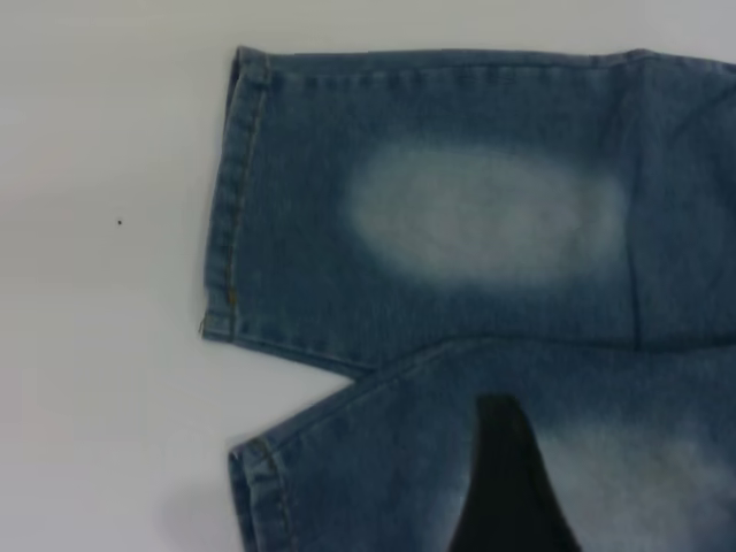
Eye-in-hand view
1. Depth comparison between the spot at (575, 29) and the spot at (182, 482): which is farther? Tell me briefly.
The spot at (575, 29), I'd say.
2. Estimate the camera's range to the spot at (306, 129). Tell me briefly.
Close to 15.7 in.
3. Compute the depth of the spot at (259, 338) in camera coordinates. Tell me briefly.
That's 13.7 in.
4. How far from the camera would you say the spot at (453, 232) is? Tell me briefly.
Looks like 15.1 in.
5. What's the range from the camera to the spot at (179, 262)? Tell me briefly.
Looks like 14.5 in.
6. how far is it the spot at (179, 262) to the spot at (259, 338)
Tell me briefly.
Somewhere around 2.4 in.
